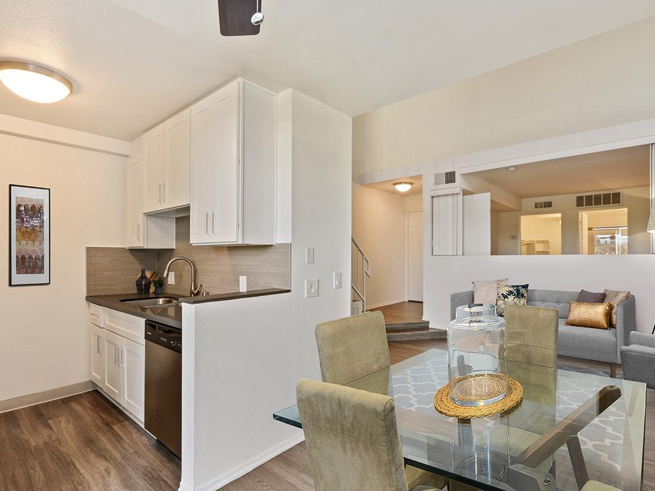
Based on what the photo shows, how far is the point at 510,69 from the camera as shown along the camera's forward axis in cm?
611

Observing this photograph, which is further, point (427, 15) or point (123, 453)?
point (123, 453)

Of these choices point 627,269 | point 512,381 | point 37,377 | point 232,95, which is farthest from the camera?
point 627,269

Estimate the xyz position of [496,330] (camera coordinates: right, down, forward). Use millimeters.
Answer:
(710, 357, 1557)

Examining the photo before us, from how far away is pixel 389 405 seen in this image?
83 centimetres

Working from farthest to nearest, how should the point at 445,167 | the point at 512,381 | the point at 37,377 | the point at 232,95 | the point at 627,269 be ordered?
the point at 445,167 → the point at 627,269 → the point at 37,377 → the point at 232,95 → the point at 512,381

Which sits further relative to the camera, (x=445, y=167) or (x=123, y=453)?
(x=445, y=167)

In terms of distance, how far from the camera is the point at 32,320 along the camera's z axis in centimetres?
332

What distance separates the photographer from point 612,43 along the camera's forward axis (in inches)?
204

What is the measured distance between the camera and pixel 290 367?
2.61 metres

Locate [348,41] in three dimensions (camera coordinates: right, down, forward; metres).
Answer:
(0.12, -1.11, 2.02)

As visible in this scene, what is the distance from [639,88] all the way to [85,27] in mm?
6362

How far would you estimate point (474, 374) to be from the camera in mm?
1686

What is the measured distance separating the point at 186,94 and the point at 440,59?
1790mm

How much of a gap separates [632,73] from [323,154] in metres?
5.04

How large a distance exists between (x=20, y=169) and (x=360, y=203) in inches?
214

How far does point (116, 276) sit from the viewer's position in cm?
391

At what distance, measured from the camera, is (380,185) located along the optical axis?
761 centimetres

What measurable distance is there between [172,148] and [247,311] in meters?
1.65

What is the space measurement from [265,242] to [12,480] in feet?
6.74

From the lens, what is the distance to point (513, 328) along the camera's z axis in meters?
2.26

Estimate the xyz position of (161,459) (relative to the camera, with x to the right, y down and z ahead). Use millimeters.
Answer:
(-1074, 1386, 2412)

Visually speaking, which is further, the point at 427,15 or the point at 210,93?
the point at 210,93
